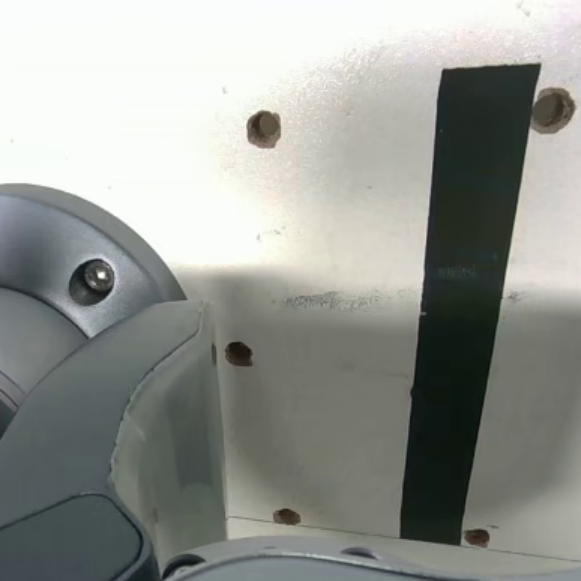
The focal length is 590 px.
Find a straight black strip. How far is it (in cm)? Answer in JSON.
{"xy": [485, 104], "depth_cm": 13.2}
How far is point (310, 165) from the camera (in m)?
0.148
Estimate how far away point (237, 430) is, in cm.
20.0
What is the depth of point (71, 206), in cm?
16.4
